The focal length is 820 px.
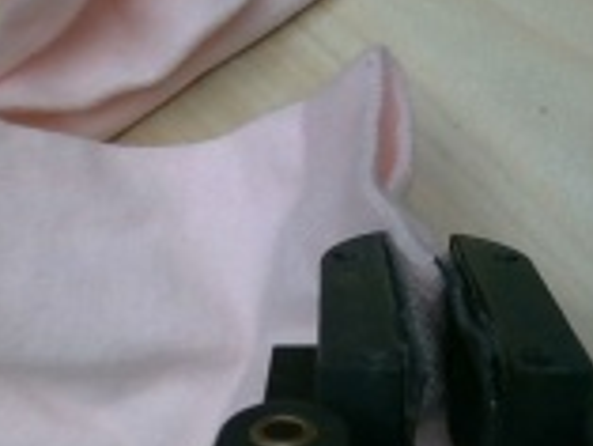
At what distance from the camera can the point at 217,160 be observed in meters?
0.15

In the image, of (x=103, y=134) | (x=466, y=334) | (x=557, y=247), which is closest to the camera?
(x=466, y=334)

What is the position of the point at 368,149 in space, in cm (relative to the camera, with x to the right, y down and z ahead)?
(1.0, -1.0, 10.9)

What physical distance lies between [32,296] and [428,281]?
6.4 cm

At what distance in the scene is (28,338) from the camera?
125mm

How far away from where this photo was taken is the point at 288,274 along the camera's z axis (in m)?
0.13

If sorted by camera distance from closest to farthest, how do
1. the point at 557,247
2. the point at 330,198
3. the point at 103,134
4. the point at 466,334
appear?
1. the point at 466,334
2. the point at 330,198
3. the point at 557,247
4. the point at 103,134

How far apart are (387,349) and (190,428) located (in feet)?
0.20

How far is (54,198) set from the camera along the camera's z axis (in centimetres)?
13.6

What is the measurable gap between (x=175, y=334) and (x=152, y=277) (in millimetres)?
11

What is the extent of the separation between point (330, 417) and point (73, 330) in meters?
0.07

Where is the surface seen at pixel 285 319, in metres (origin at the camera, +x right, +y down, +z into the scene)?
(-0.001, 0.014, 0.123)

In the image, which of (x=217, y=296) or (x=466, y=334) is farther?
(x=217, y=296)

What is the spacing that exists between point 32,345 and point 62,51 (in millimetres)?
62

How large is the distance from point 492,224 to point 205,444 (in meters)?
0.06

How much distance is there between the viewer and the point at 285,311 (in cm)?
12.4

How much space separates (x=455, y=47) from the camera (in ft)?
0.53

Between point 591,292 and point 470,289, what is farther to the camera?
point 591,292

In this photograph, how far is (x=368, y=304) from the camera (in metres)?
0.08

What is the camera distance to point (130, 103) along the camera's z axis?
0.537 feet

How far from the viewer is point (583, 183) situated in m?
0.14

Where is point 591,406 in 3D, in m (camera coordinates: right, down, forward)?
(0.027, 0.017, 0.072)

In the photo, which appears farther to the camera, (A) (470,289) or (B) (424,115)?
(B) (424,115)
